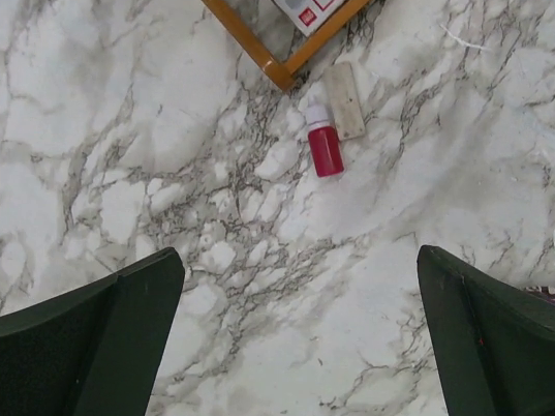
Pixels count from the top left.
Quick one: lateral offset from the jaws to the marble at <140, 138>, in mm? Answer in JSON. Use signs: + is right.
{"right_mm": -140}

how far do the fingers have to go forward to get to the marble at <140, 138>
(Unit: mm) Answer in JSON.
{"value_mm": 178}

